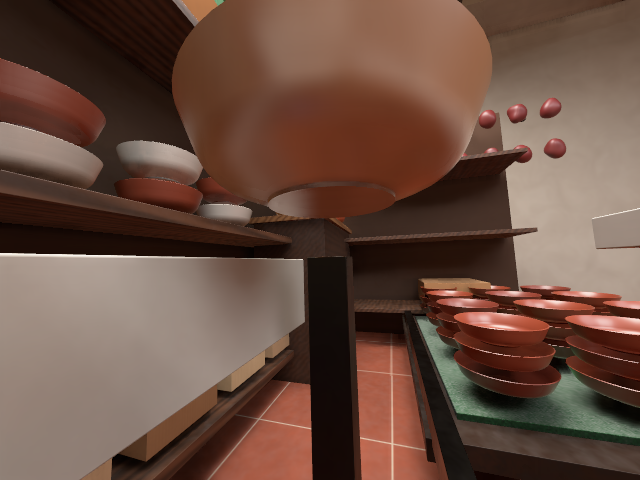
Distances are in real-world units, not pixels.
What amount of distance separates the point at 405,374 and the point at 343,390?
1425 millimetres

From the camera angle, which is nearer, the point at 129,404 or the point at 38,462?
the point at 38,462

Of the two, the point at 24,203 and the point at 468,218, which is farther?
the point at 468,218

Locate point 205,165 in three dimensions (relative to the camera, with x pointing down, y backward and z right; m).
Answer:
(-0.065, -0.203, -0.100)

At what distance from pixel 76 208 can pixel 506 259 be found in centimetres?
273.4

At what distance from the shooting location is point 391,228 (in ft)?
7.934

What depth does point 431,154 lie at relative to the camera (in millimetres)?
173

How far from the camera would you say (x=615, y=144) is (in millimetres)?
3291

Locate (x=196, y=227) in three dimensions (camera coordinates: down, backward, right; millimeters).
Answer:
(-41, -772, -409)

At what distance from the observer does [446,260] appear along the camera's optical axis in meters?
2.244

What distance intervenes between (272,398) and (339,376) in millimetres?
1184

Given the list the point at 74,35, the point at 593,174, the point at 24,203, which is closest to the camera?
the point at 24,203

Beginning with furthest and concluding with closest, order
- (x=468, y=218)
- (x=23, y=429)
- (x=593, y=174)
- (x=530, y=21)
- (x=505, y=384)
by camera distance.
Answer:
(x=530, y=21), (x=593, y=174), (x=468, y=218), (x=505, y=384), (x=23, y=429)

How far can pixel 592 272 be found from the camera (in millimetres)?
3245

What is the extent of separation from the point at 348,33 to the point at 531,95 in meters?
5.273

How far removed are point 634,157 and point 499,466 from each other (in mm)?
5001

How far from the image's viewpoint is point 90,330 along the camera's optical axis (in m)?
0.142

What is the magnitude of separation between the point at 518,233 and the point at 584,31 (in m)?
4.327

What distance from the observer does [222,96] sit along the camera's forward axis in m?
0.142

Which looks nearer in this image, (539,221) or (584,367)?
(584,367)

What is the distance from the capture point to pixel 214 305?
9.50 inches

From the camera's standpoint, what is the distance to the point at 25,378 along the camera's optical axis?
116 millimetres

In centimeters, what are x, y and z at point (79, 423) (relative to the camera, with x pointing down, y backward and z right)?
(10.6, -13.5, -13.9)
